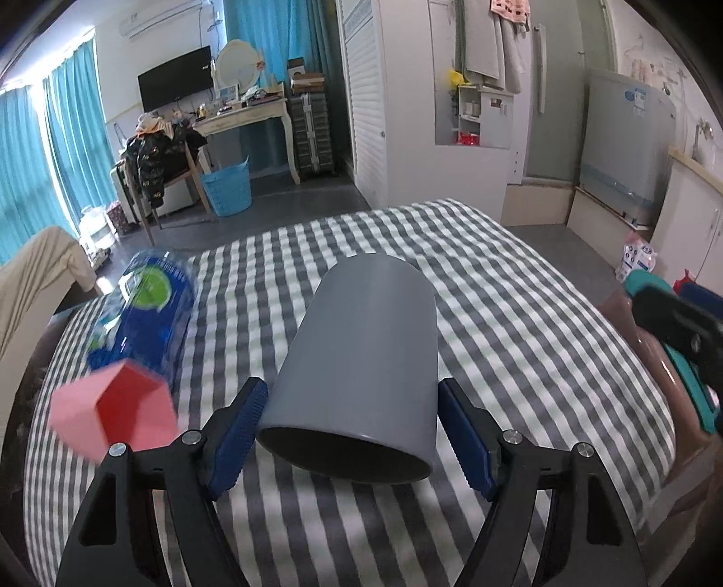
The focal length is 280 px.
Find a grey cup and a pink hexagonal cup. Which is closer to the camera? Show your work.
Grey cup: at (350, 410), depth ≈ 7.7 cm
Pink hexagonal cup: at (121, 402), depth ≈ 12.1 cm
Comparison: 7.7 < 12.1
Answer: grey cup
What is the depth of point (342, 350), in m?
0.094
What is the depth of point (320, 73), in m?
1.490
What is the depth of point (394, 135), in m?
0.878
